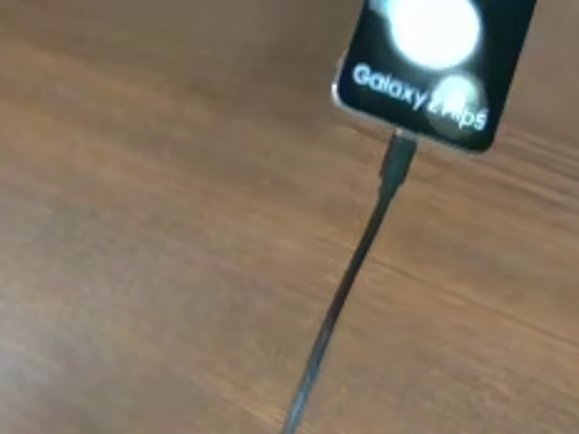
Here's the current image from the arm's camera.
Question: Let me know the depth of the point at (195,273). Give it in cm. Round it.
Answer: Around 48 centimeters

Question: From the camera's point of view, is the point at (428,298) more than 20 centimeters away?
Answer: Yes

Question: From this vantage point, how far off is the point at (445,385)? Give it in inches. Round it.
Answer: Around 17 inches

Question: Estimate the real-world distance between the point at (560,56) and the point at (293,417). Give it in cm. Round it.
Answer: Around 26 centimeters

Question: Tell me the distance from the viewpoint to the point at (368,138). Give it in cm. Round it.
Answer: Around 49 centimeters

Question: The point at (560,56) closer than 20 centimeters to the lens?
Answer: No

